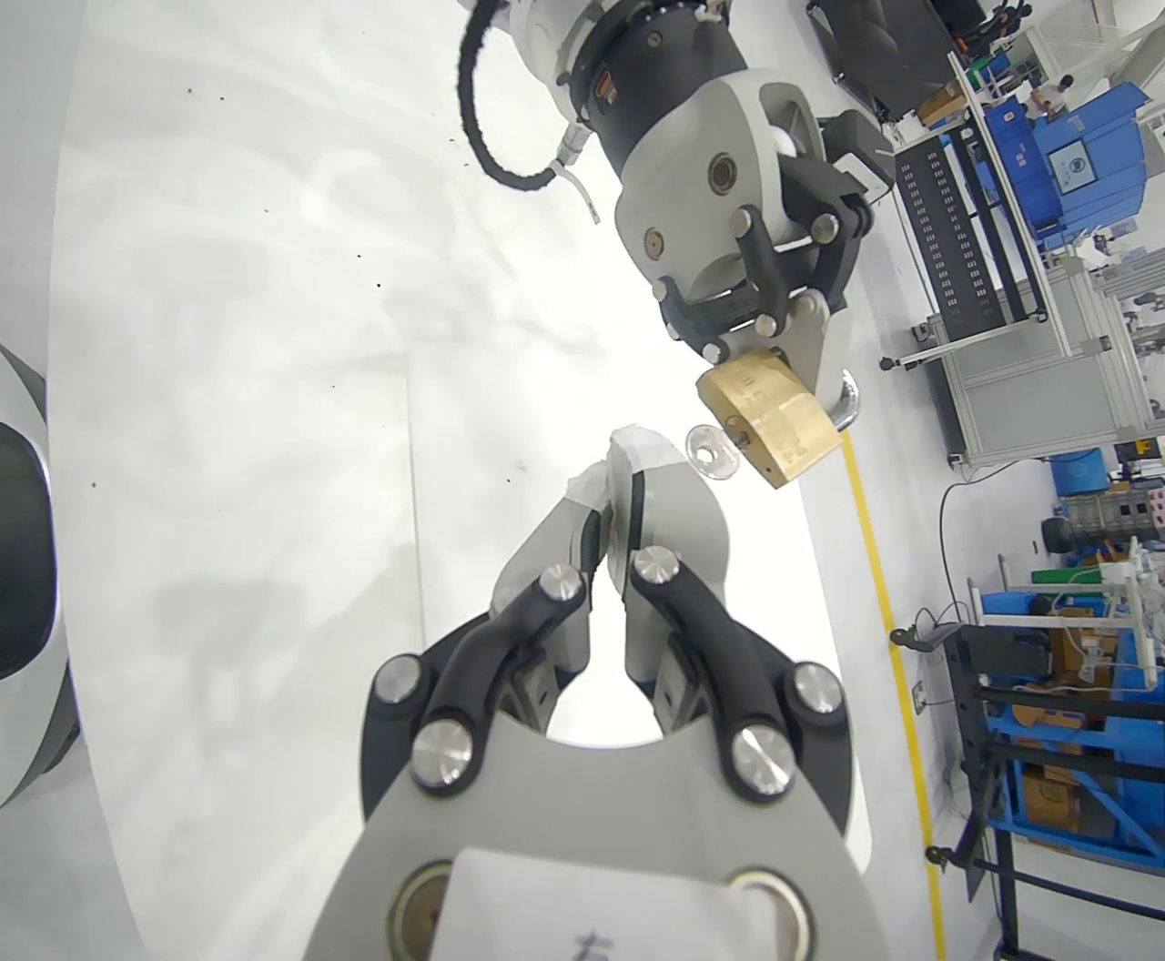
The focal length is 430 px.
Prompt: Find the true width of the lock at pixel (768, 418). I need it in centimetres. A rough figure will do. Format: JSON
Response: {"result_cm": 5}

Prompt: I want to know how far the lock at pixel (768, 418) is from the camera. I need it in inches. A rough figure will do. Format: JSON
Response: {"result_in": 6}

